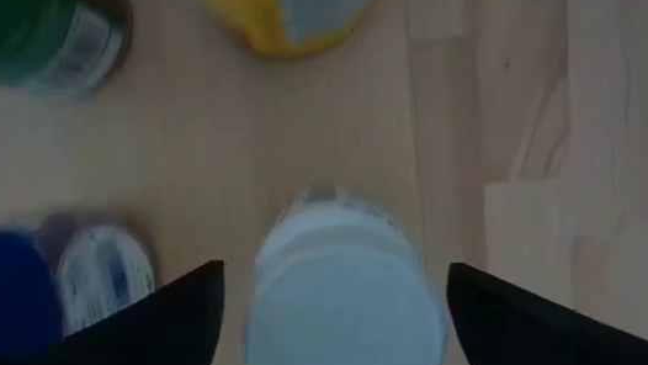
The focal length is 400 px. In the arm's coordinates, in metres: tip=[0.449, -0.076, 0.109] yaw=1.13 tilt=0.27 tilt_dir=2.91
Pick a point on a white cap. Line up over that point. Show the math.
White cap: pixel (346, 333)
Going straight down, the gripper lands at: (344, 284)
Offset right in the picture ~ 0.000 m
Offset up in the picture ~ -0.003 m
Picture right, in the arm's axes = (cos(yaw), sin(yaw)) = (cos(1.13), sin(1.13)) = (0.427, 0.904)
Picture up, in the arm's axes = (-sin(yaw), cos(yaw)) = (-0.904, 0.427)
Move = offset right * picture right + offset up * picture up = 0.000 * (0.427, 0.904) + (-0.003) * (-0.904, 0.427) = (0.003, -0.001) m
Target = tip + move = (0.449, -0.076) + (0.003, -0.001) = (0.452, -0.077) m
Length of the move = sqrt(0.003**2 + (-0.001)**2) = 0.003 m
Lined up before the move (within 0.02 m)? 0.003 < 0.02, so yes
